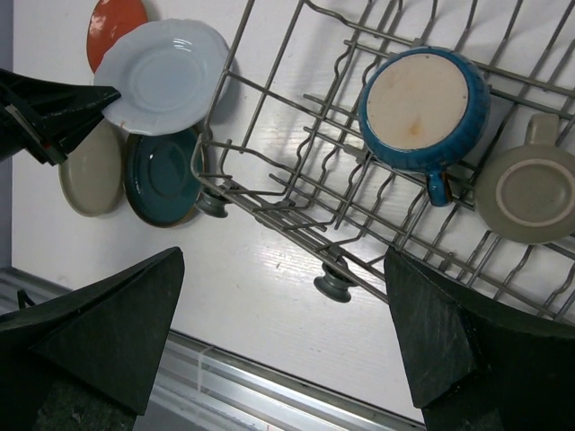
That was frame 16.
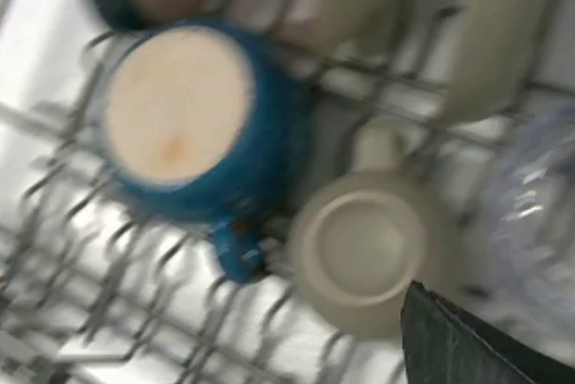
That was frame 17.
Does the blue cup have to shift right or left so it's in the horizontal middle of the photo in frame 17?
Right

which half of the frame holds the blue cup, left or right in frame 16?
Right

